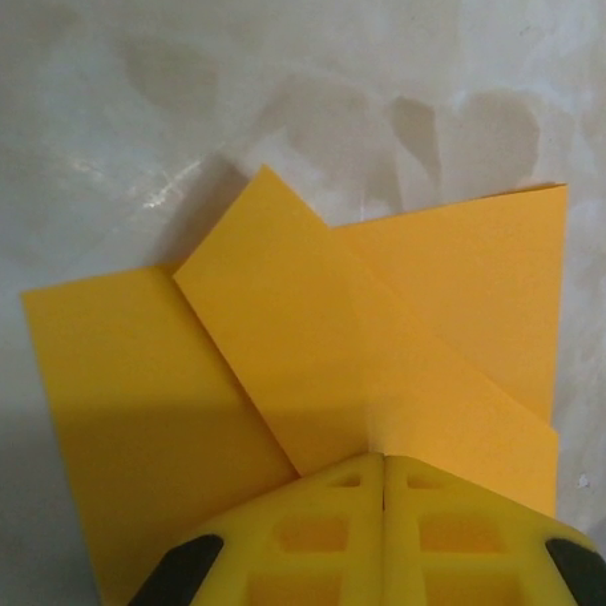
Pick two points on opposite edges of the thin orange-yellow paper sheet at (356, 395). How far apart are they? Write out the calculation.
Physical size ≈ 3.1 cm
Edge pixels: (294, 464), (423, 323)
Size in the image = √((423 − 294)² + (464 − 323)²) = 191 px
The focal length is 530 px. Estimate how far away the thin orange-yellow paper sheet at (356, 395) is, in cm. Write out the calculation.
Distance = focal length × physical size ÷ size in the image = 530 × 3.1 ÷ 191 = 8.6 cm
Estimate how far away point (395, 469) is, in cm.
8.3
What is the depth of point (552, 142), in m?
0.105
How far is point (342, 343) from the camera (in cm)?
7.8
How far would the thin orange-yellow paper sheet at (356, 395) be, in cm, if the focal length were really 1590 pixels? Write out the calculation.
Distance = focal length × physical size ÷ size in the image = 1590 × 3.1 ÷ 191 = 25.8 cm
